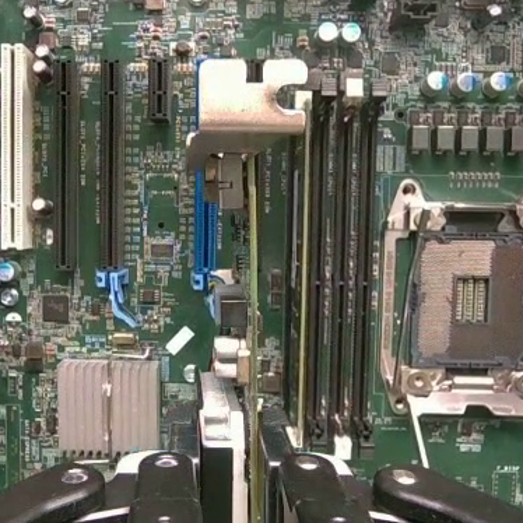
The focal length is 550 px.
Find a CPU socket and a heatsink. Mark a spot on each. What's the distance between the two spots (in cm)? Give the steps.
CPU socket: pixel (469, 295), depth ≈ 23.8 cm
Heatsink: pixel (109, 403), depth ≈ 24.3 cm
Offset across the image ≈ 16.4 cm
Depth offset = 24.3 - 23.8 = 0.5 cm
Straight-line distance = √(offset across the image² + depth offset²) = √(16.4² + 0.5²) = 16.4 cm
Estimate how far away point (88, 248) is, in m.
0.244
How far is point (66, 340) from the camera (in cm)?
24.6
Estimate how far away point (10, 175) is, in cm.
23.2
